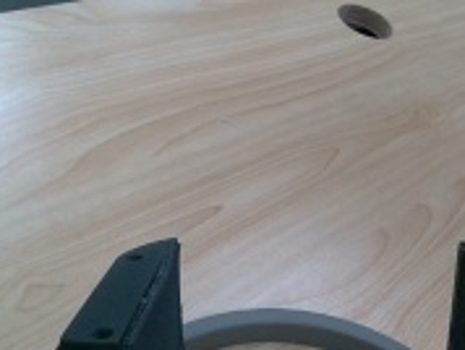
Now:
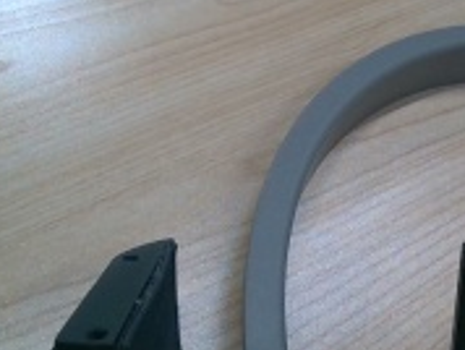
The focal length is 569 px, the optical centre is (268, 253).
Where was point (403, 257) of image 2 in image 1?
out of view
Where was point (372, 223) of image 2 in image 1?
out of view
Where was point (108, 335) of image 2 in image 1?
on the gripper
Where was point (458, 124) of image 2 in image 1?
out of view
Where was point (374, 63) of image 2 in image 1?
out of view
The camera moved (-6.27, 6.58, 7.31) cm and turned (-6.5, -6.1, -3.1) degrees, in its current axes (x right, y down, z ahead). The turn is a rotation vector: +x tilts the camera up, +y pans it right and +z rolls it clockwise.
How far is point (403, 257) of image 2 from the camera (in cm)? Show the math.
Match in image 1: out of view, so can't triangulate
Depth by eye ≈ 13.6 cm
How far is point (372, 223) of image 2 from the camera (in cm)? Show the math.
Match in image 1: out of view, so can't triangulate
Depth by eye ≈ 13.9 cm
